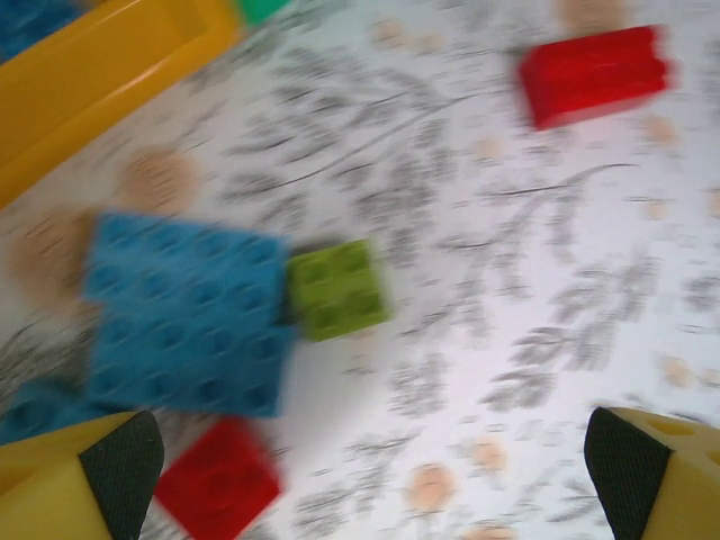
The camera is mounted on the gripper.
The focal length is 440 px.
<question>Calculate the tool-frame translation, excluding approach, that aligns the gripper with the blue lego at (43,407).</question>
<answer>10.3 cm left, 2.7 cm down</answer>
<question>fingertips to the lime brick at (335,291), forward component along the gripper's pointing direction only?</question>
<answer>6.9 cm</answer>
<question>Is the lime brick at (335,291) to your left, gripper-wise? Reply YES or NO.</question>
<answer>YES</answer>
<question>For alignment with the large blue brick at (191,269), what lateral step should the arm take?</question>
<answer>6.1 cm left</answer>
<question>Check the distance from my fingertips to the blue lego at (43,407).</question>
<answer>11.2 cm</answer>
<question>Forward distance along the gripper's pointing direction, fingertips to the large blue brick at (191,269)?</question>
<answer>6.5 cm</answer>
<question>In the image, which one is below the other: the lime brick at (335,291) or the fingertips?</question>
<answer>the fingertips</answer>
